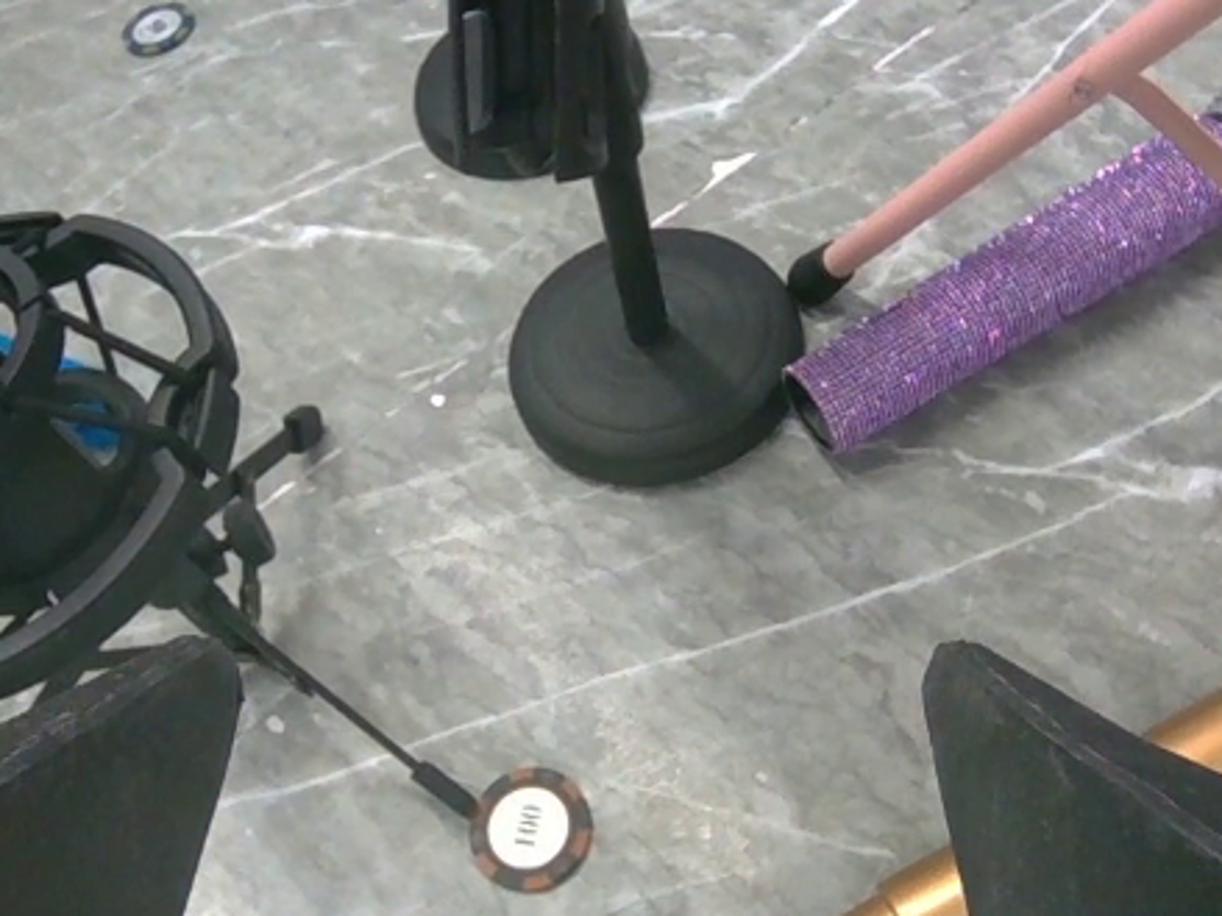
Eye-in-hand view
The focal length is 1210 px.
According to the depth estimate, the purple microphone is 43 cm from the camera.
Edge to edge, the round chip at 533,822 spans 4 cm.
